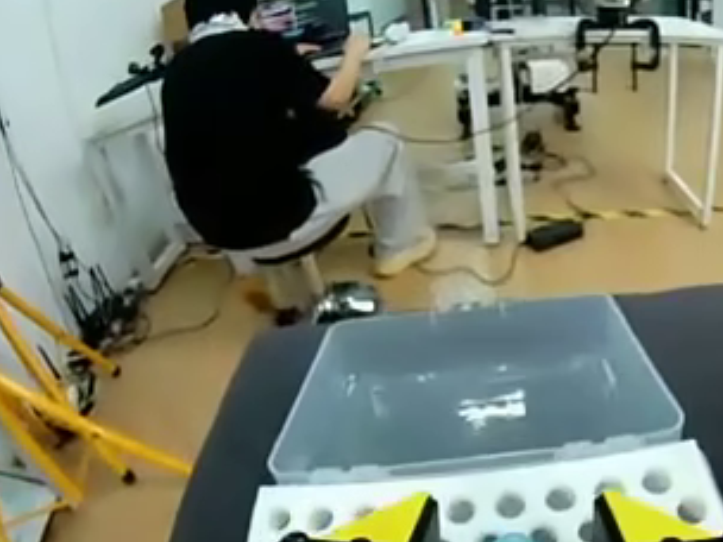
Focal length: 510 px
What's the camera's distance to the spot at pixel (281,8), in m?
1.65 m.

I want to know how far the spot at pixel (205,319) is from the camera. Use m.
1.87 m.

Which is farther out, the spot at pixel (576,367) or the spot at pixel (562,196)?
The spot at pixel (562,196).

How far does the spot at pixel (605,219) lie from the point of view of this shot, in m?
1.74 m.

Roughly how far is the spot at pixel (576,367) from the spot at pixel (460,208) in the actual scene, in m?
1.93 m.

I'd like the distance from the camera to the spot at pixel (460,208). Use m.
2.08 m.

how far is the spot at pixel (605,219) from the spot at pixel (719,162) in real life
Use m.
0.87 m.

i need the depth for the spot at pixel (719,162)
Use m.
1.95 m.

